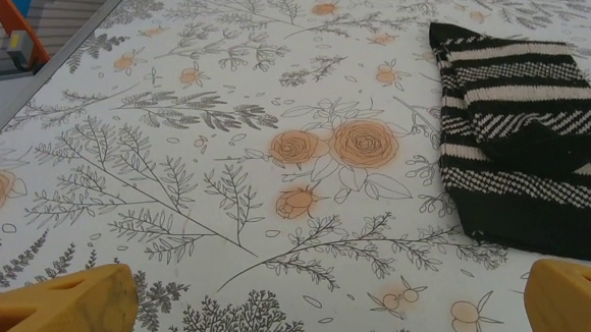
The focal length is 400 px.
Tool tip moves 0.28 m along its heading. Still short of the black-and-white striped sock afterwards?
no
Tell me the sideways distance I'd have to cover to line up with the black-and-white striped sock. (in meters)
right by 0.105 m
